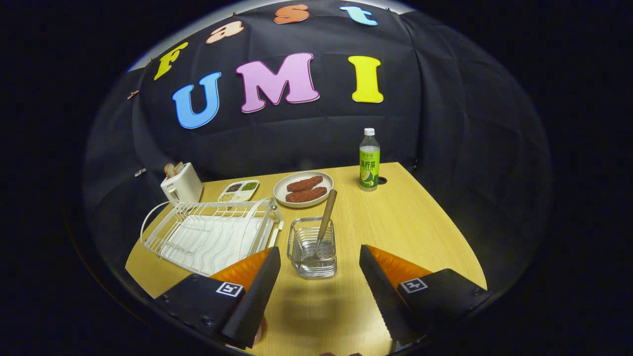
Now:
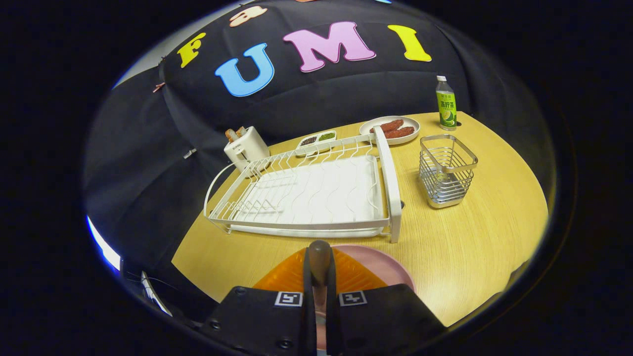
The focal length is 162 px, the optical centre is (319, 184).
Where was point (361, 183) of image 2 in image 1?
[251, 244]
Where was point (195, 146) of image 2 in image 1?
[145, 166]
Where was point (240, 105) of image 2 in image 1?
[186, 136]
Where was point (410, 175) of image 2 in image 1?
hidden
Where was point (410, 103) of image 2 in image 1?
[345, 152]
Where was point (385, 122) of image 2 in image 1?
[304, 178]
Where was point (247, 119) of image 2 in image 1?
[189, 152]
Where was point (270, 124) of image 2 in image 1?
[208, 162]
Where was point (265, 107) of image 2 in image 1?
[205, 143]
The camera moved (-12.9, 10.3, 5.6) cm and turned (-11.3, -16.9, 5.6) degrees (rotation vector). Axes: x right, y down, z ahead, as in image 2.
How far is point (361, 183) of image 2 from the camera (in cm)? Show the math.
Same point in image 1: (251, 244)
Lens distortion: too large to triangulate
Depth ≈ 33.6 cm
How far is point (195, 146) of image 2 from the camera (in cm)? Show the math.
Same point in image 1: (145, 166)
Lens distortion: too large to triangulate
Depth ≈ 79.9 cm
